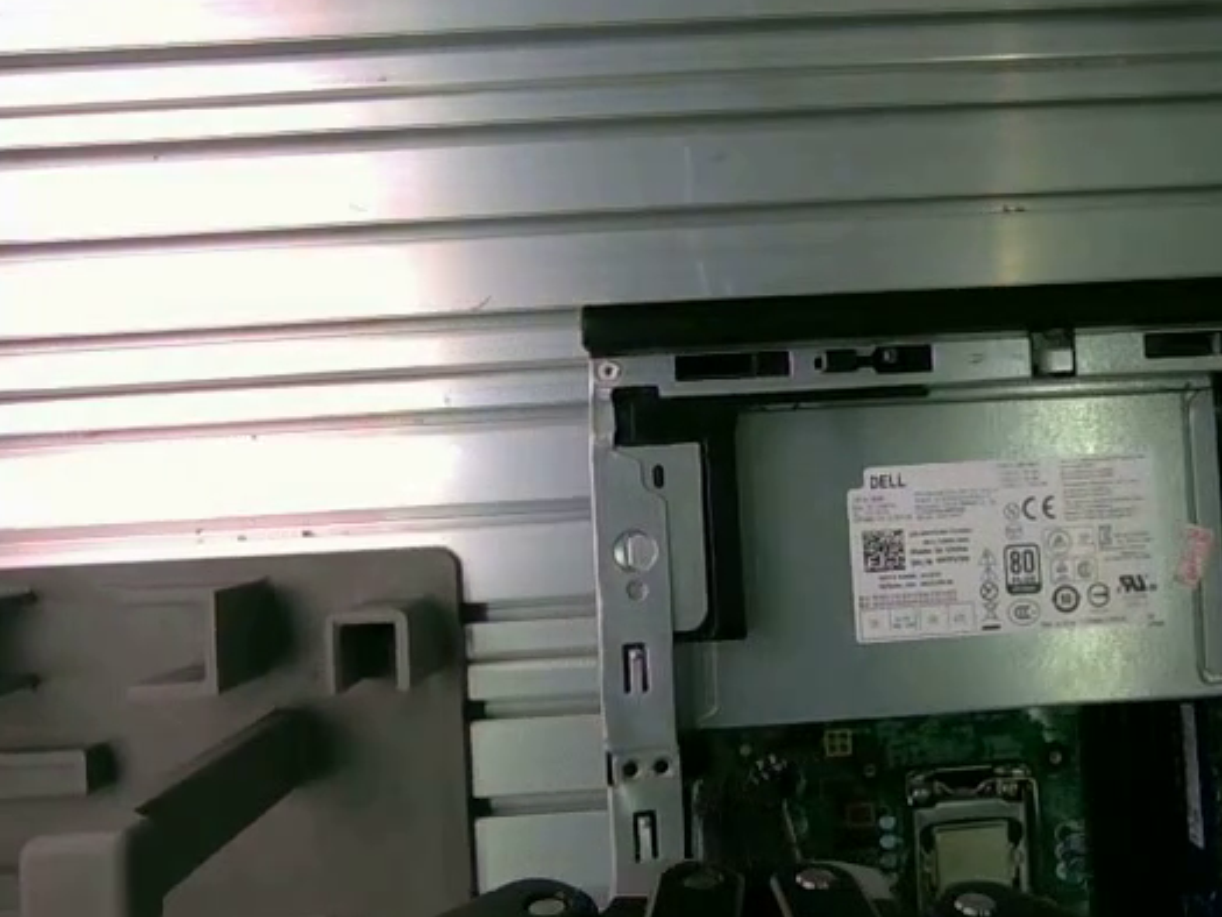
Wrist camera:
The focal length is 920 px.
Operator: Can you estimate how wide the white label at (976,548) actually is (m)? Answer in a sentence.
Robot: The real-world width of the white label at (976,548) is close to 0.041 m.
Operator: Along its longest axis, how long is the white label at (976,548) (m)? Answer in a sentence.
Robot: At full length, the white label at (976,548) measures close to 0.075 m.
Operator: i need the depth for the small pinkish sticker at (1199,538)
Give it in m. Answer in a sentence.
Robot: From the lens, the small pinkish sticker at (1199,538) is about 0.226 m away.
